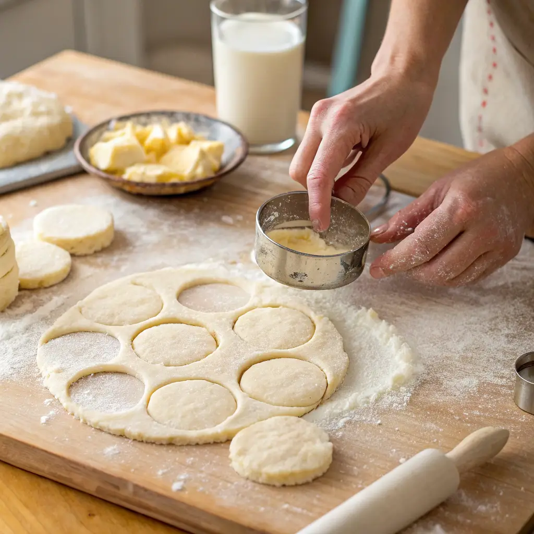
Give the depth of the dough scrap at (172, 381) relative to the camera. Report lengths in cm.

~71.5 centimetres

Edge to edge, how wide is the small metal cutter at (311, 264) (cm)?

~8.0 centimetres

Please estimate the real-world length of the ceramic bowl, taking its longest visible dimension. Report lengths in cm.

~15.2 centimetres

Measure the dough round at (281, 451) to the ceramic bowl at (151, 117), straight line. Report lengths in cm.

~41.3 centimetres

Say the depth of the small metal cutter at (311, 264). Report lengths in cm.

~73.3 centimetres

I'm trying to figure out if the dough round at (281, 451) or the ceramic bowl is closer to the camera. Which?

the dough round

